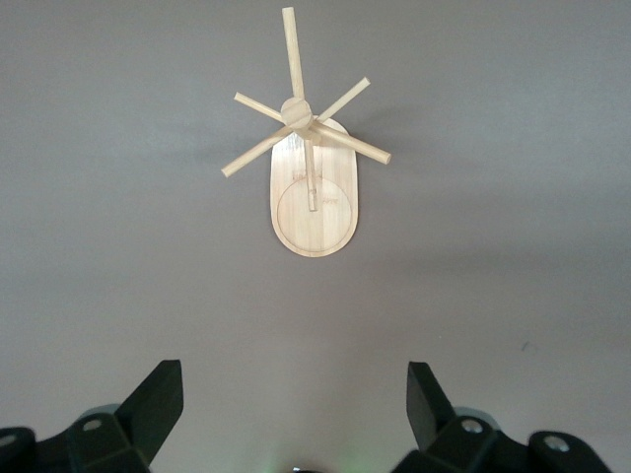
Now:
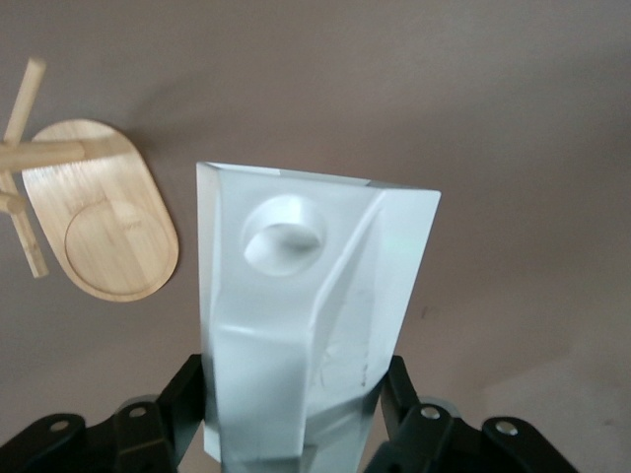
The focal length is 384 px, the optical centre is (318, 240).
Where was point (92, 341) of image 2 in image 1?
[264, 278]
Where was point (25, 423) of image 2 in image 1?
[195, 323]
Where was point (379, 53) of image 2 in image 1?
[557, 126]
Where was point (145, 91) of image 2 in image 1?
[375, 109]
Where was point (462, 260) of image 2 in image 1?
[573, 312]
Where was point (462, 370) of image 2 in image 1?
[543, 410]
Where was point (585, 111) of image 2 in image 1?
out of view
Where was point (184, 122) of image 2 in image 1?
[394, 138]
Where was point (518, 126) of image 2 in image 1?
out of view
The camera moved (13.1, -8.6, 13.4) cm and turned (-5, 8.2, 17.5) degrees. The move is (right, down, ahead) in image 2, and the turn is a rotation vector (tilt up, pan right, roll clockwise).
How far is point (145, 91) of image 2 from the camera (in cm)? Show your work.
In image 1: (375, 109)
Lens distortion: small
Without the rotation = (375, 109) rotated by (5, -8.2, -17.5) degrees = (273, 68)
Shift in x = 273 − 145 = 128 px
Pixels from centre = 273 − 318 = -45 px
Depth = (focal length × move right − pixels from centre × move ahead) ÷ shift = (384 × 13.1 − (-45) × 13.4) ÷ 128 = (5030.4 − (-603)) ÷ 128 = 5633.4 ÷ 128 = 44.0 cm
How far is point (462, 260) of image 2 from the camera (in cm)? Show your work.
In image 1: (573, 312)
Lens distortion: small
Without the rotation = (573, 312) rotated by (5, -8.2, -17.5) degrees = (504, 209)
Shift in y = 209 − 260 = -51 px
Pixels from centre = 209 − 240 = -31 px
Depth = (focal length × move down − pixels from centre × move ahead) ÷ shift = (384 × (-8.6) − (-31) × 13.4) ÷ (-51) = (-3302.4 − (-415.4)) ÷ (-51) = -2887 ÷ (-51) = 56.6 cm
